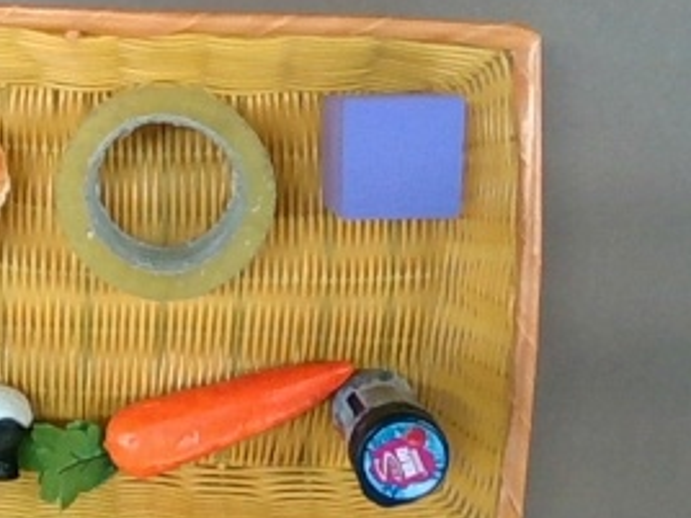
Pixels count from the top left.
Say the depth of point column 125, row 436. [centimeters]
Looks like 53.6 centimeters.
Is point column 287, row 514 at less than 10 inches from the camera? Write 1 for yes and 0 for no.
0
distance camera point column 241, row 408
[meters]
Looks like 0.554 meters.
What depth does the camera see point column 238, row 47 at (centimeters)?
50.4 centimeters.
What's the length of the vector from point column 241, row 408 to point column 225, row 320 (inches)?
Somewhere around 2.0 inches.
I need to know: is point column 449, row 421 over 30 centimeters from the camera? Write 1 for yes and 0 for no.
1
